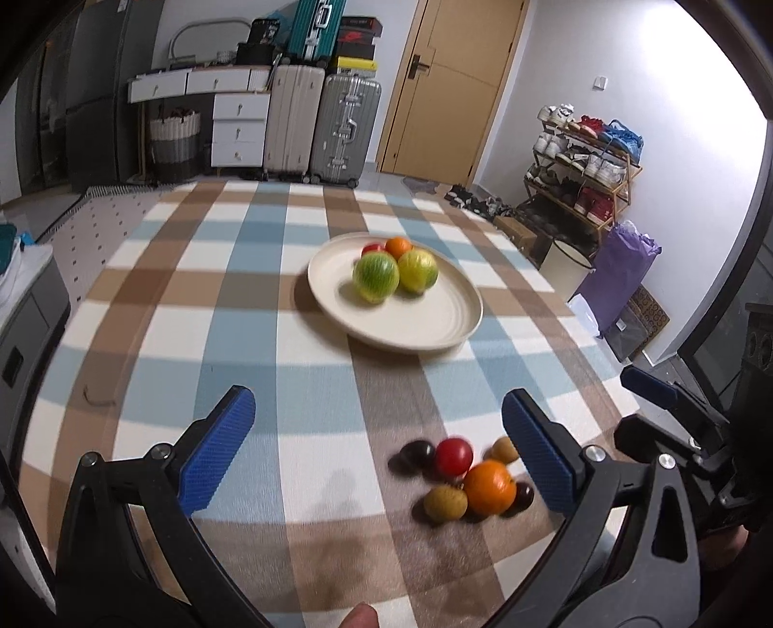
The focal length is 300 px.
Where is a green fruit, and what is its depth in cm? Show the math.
Location: (377, 276)
Edges: (357, 290), (395, 261)
Size in pixels = sqrt((395 - 357)^2 + (290 - 261)^2) = 48 px
Actual size: about 4.8 cm
Distance = focal length * actual size / size in pixels = 300 * 4.8 / 48 = 30.0 cm
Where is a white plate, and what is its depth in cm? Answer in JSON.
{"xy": [438, 319], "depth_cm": 32.5}
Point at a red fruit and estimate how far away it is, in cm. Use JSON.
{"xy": [454, 452], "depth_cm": 18.1}
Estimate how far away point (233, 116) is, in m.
1.341
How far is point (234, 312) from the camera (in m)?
0.265
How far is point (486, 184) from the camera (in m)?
2.430
